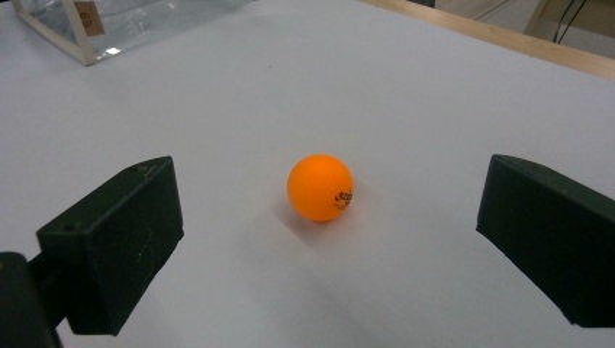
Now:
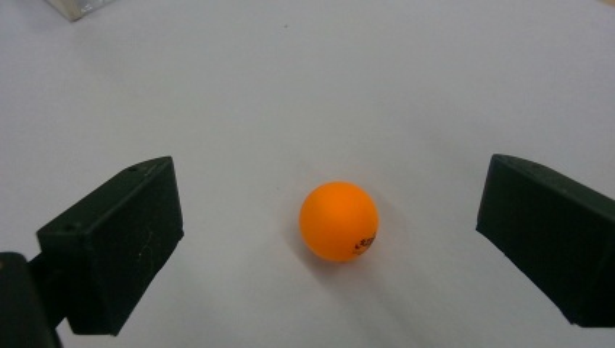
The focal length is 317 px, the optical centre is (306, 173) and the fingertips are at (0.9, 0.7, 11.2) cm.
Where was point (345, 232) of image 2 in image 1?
[325, 188]
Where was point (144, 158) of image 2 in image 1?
[144, 159]
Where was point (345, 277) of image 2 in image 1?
[329, 239]
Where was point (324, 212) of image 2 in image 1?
[306, 175]
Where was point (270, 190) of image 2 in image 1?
[260, 179]
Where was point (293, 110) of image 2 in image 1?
[278, 121]
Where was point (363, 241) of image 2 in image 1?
[341, 194]
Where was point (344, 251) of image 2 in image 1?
[326, 205]
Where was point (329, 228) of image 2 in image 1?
[312, 185]
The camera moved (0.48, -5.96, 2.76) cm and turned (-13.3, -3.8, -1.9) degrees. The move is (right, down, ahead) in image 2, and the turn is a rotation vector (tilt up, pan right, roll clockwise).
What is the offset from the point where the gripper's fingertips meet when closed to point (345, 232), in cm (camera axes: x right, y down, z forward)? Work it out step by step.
Same point in image 1: (325, 188)
Lens distortion: small
Without the rotation = (325, 188) rotated by (13.3, 3.8, 1.9) degrees = (348, 115)
Shift in y = 115 − 232 = -117 px
Pixels from centre = 115 − 173 = -58 px
Depth = (focal length × move down − pixels from centre × move ahead) ÷ shift = (317 × (-5.96) − (-58) × 2.76) ÷ (-117) = (-1889.32 − (-160.08)) ÷ (-117) = -1729.24 ÷ (-117) = 14.8 cm
Right of the camera = (x − centre x) × depth ÷ focal length = (345 − 306) × 14.8 ÷ 317 = 1.8 cm
Down from the camera = (y − centre y) × depth ÷ focal length = (232 − 173) × 14.8 ÷ 317 = 2.8 cm
Offset = (right, down, depth) − fingertips = (1.8, 2.8, 14.8) − (0.9, 0.7, 11.2) = (0.9, 2.1, 3.6) cm
Would the fingertips close on that exact spot? no
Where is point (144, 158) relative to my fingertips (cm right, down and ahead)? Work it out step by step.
Same point in image 1: (144, 159)
Lens distortion: small
Without the rotation = (144, 159) rotated by (13.3, 3.8, 1.9) degrees = (166, 80)
Shift in y = 80 − 158 = -78 px
Pixels from centre = 80 − 173 = -93 px
Depth = (focal length × move down − pixels from centre × move ahead) ÷ shift = (317 × (-5.96) − (-93) × 2.76) ÷ (-78) = (-1889.32 − (-256.68)) ÷ (-78) = -1632.64 ÷ (-78) = 20.9 cm
Right of the camera = (x − centre x) × depth ÷ focal length = (144 − 306) × 20.9 ÷ 317 = -10.7 cm
Down from the camera = (y − centre y) × depth ÷ focal length = (158 − 173) × 20.9 ÷ 317 = -1.0 cm
Offset = (right, down, depth) − fingertips = (-10.7, -1.0, 20.9) − (0.9, 0.7, 11.2) = (-11.6, -1.7, 9.7) cm
Would the fingertips close on that exact spot? no
